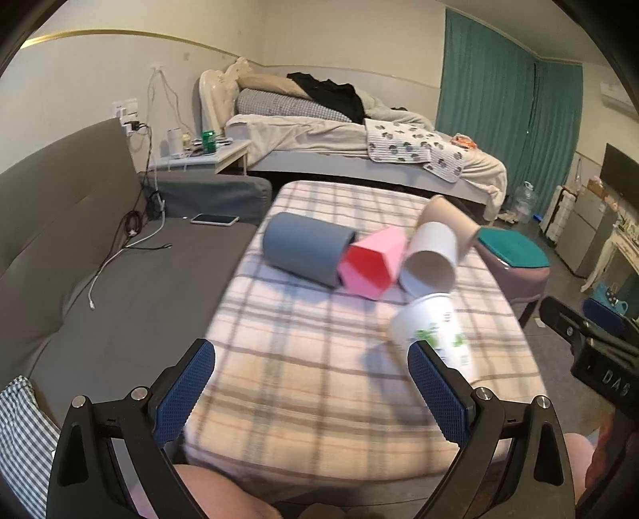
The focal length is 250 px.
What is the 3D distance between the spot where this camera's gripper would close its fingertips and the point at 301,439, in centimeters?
9.5

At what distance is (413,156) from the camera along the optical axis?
1280 millimetres

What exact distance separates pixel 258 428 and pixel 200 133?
167.6cm

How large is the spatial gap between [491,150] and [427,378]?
3704 millimetres

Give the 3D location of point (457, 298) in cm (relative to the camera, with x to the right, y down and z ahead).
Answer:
(19.7, 3.4, 28.7)

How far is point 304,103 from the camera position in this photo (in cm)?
134.5

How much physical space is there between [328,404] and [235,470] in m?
0.096

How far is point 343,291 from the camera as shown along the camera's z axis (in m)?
0.287

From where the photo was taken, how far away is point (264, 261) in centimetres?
32.1

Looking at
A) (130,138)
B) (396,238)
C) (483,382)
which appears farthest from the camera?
(130,138)

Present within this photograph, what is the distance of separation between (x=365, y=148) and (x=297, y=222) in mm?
1306

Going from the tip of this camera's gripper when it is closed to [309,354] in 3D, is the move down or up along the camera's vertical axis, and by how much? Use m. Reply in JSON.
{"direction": "down", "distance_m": 0.040}

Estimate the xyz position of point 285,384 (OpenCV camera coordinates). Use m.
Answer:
(-0.021, 0.094, 0.194)

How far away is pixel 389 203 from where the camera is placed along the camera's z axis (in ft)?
1.680

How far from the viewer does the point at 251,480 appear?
135 millimetres

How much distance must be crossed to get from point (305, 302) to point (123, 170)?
84.6 centimetres

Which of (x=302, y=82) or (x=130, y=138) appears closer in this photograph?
(x=130, y=138)

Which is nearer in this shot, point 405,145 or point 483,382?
point 483,382

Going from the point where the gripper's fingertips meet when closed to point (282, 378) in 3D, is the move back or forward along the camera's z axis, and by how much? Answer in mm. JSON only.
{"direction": "forward", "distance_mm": 67}

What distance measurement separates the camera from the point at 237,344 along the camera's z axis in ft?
0.725

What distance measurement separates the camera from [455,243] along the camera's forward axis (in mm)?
291

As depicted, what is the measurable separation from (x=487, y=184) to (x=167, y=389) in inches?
74.67

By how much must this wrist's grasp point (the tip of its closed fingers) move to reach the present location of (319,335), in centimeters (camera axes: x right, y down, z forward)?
(0.9, 2.6, 10.6)

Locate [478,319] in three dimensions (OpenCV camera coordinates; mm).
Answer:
(215, 58, 258)

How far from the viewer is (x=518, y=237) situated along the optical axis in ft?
1.852

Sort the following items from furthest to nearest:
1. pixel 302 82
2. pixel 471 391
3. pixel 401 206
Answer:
1. pixel 302 82
2. pixel 401 206
3. pixel 471 391

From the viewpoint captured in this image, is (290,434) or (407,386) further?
(407,386)
